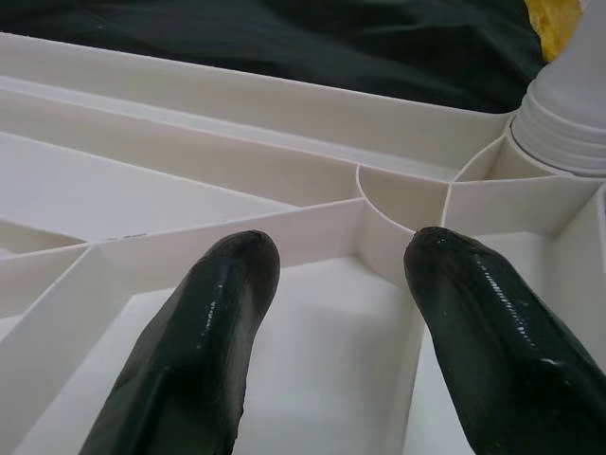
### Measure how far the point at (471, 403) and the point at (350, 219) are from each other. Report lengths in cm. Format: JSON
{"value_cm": 10}

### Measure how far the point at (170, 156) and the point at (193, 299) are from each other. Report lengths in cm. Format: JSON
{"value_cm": 16}

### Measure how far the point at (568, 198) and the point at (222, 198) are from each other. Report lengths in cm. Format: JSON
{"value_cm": 16}

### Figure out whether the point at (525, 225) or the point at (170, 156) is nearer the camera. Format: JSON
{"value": "point at (525, 225)"}

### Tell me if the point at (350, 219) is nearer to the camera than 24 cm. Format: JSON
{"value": true}

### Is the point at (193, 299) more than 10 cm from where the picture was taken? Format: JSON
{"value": false}

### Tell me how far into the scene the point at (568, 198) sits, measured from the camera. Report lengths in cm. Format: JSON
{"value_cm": 16}

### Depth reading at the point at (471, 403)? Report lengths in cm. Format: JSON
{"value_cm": 7}

